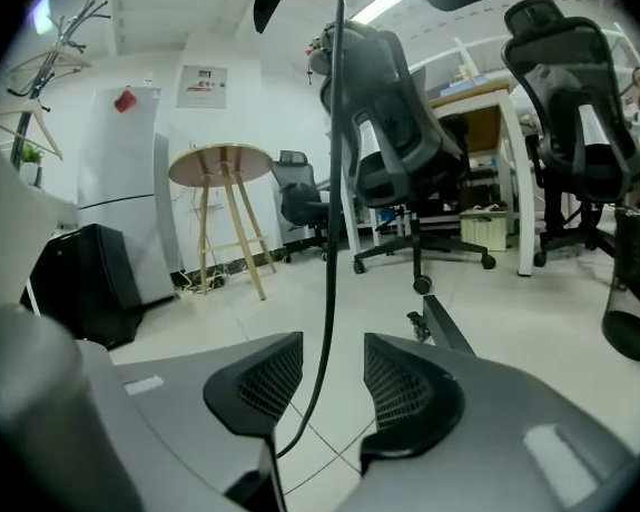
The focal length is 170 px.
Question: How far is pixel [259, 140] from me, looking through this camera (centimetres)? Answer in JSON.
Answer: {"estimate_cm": 146.7}

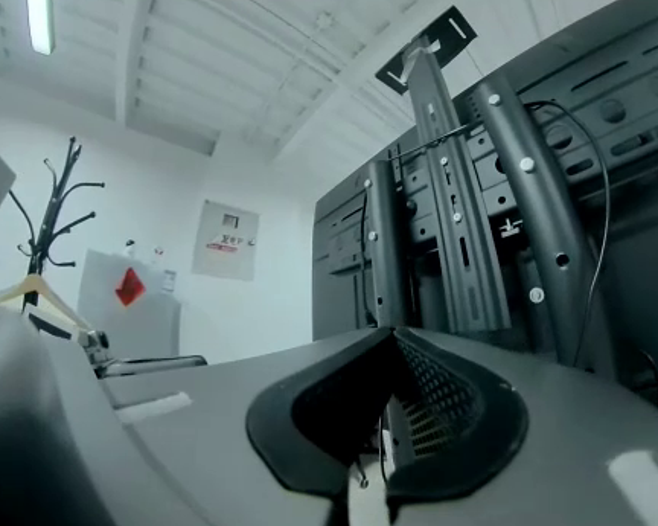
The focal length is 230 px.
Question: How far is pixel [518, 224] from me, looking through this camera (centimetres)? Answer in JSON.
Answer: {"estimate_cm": 18.8}

